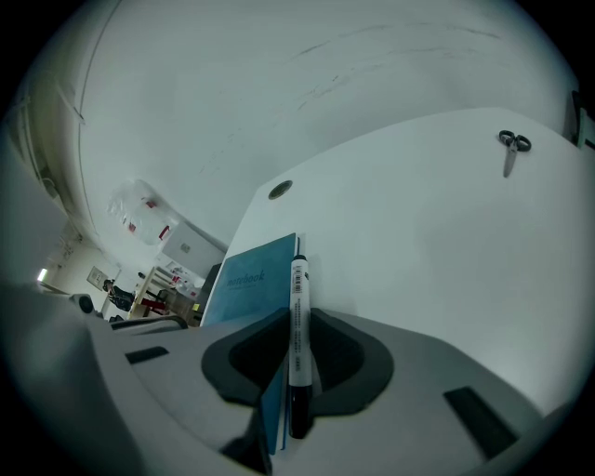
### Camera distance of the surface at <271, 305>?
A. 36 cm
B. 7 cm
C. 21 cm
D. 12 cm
D

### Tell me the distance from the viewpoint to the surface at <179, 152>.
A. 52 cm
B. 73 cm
A

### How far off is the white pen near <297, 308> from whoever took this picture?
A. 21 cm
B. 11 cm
B

